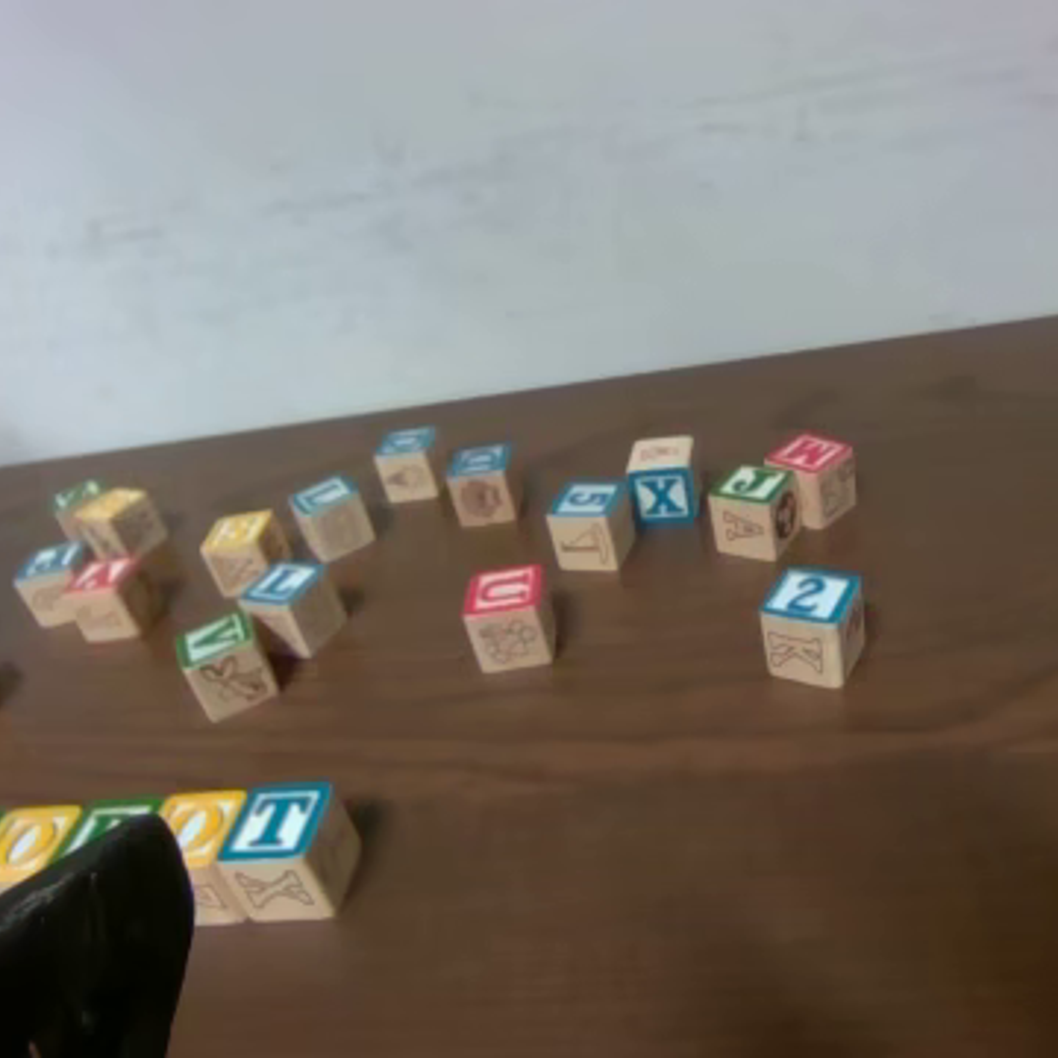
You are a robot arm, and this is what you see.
How far are the red-edged block at [506, 589] and the wooden block at [812, 621] from each other? Round it.
5 in
